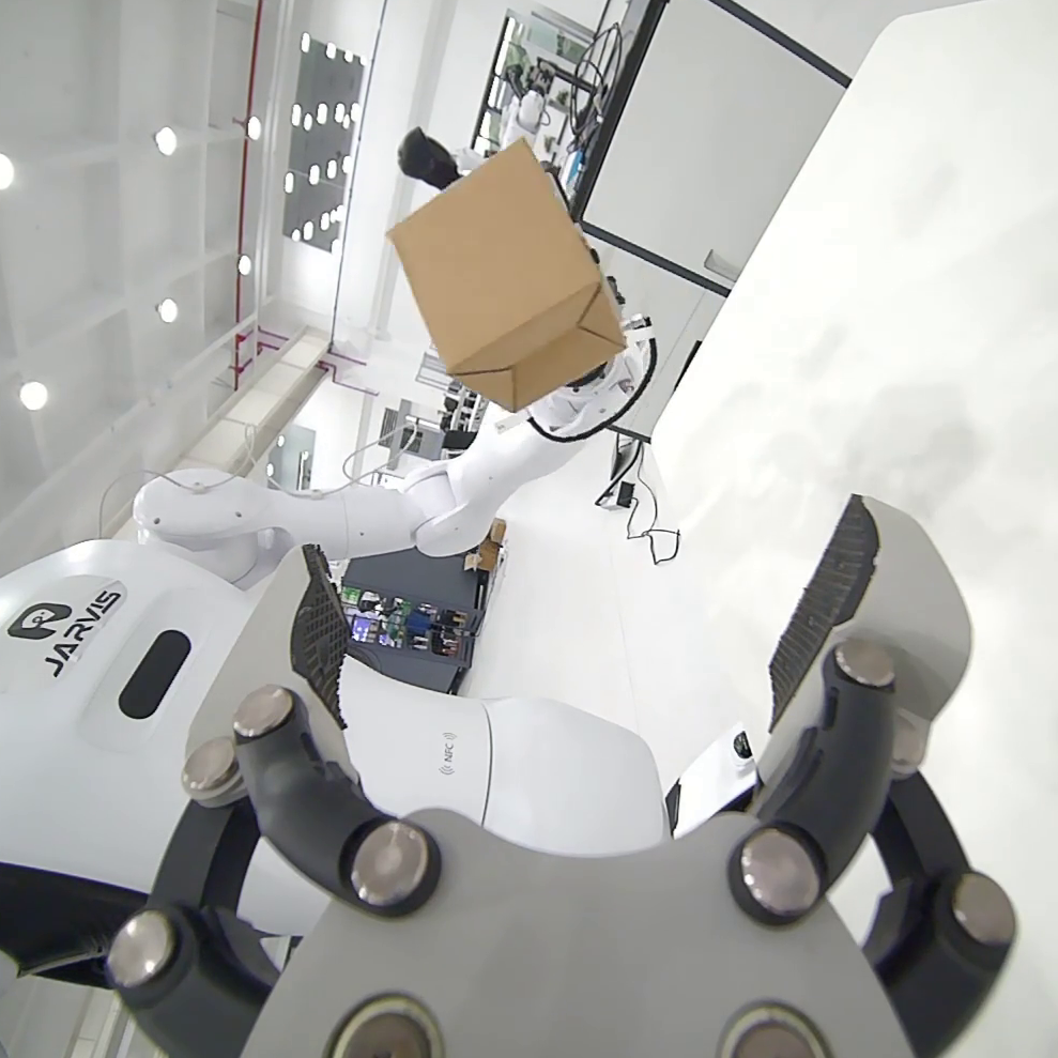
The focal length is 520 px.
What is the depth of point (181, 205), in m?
4.479
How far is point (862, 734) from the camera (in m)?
0.069
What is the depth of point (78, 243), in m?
3.592
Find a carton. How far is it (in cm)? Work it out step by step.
Location: (506, 278)
Edges: (452, 184), (560, 386)
Span in pixels = √((560 - 452)² + (386 - 184)²) = 229 px
True span ≈ 11.2 cm
Depth = focal length · true span / span in pixels = 520 · 11.2 / 229 = 25.4 cm
